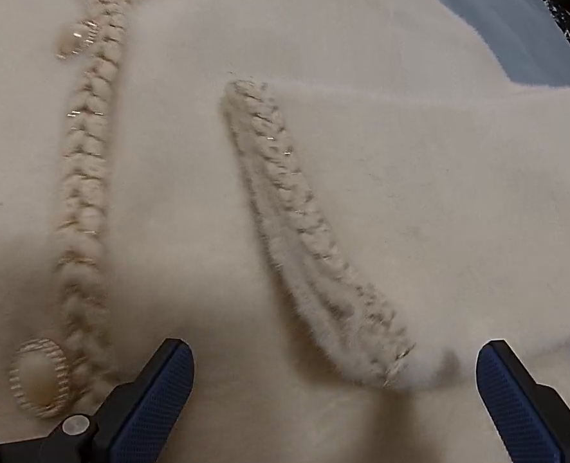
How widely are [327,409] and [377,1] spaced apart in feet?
0.835

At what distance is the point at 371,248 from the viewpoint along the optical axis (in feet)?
0.492

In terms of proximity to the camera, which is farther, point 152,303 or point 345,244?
point 345,244

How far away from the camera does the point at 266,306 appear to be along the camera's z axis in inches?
5.17

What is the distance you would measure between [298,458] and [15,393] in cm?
8.9

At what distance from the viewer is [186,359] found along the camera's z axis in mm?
105

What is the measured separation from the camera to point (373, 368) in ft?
0.413

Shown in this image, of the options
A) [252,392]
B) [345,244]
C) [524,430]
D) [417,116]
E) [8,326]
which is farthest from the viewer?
[417,116]

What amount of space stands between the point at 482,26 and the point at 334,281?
1.107ft

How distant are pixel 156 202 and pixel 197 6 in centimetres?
10.9

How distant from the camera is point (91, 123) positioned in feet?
0.417

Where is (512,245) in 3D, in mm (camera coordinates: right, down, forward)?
(120, 7, 185)

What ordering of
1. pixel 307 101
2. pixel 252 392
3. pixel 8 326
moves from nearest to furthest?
pixel 8 326 < pixel 252 392 < pixel 307 101

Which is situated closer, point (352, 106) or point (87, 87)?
point (87, 87)

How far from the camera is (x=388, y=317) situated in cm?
13.4

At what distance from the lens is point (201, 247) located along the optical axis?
5.12 inches

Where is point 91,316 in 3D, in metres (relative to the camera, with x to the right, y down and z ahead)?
(-0.057, 0.024, 0.104)

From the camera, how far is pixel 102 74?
0.444 ft

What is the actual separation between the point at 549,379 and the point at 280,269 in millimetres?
165

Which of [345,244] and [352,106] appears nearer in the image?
[345,244]

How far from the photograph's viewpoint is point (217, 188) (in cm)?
14.1

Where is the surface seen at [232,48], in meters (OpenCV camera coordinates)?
(-0.026, -0.084, 0.168)

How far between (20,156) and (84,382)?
7.8 cm
